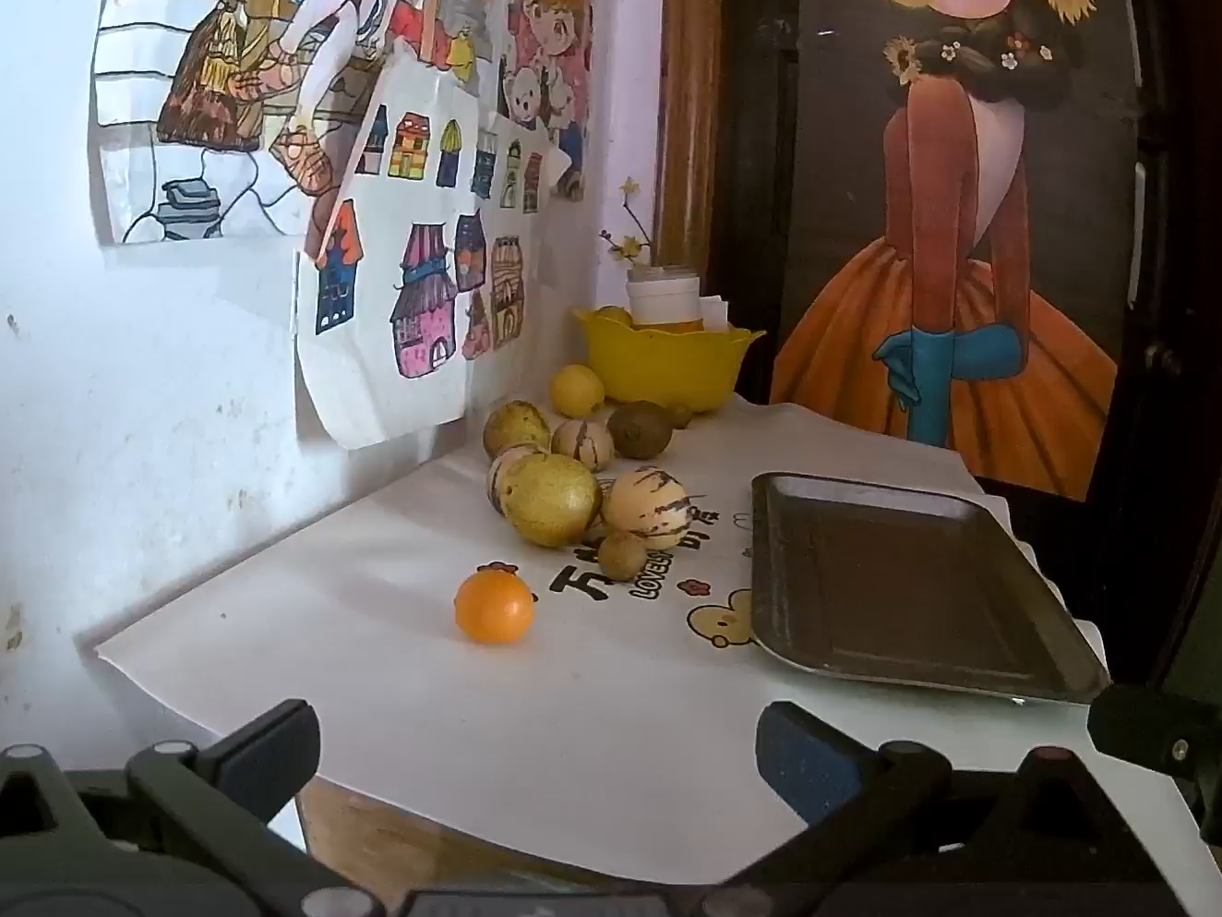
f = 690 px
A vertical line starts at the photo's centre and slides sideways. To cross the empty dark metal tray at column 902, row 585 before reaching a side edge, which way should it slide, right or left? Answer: right
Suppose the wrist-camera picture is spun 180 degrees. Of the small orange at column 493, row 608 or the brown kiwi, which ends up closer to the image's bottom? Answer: the brown kiwi
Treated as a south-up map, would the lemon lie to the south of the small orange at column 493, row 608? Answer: yes
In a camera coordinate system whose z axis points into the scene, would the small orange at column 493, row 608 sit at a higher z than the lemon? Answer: no
